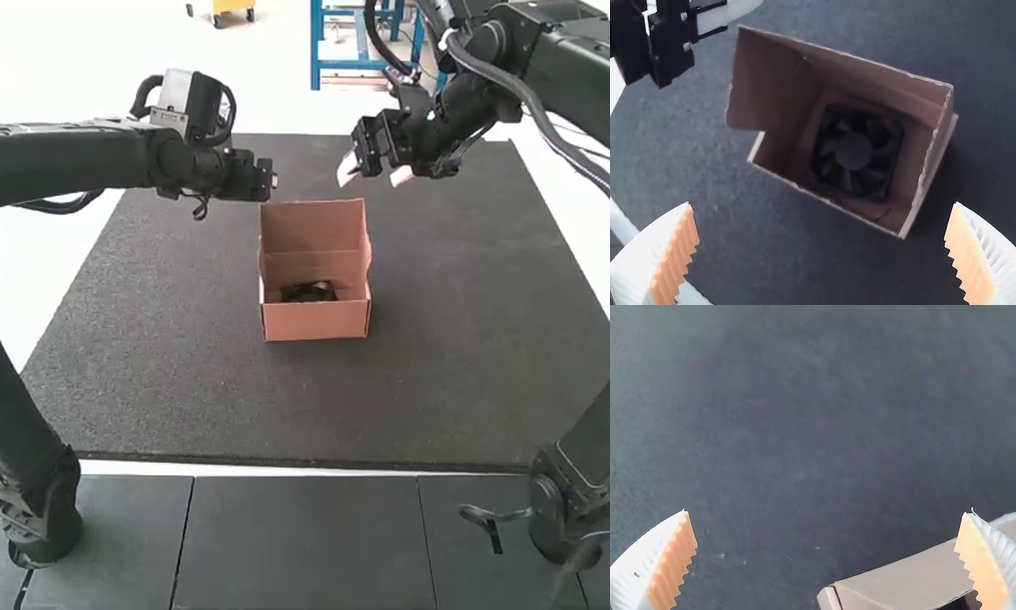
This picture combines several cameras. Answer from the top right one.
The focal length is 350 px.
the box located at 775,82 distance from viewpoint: 0.33m
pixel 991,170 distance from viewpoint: 0.37m
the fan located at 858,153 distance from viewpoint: 0.38m
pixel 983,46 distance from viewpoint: 0.39m
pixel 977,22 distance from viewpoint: 0.40m
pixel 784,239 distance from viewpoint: 0.42m
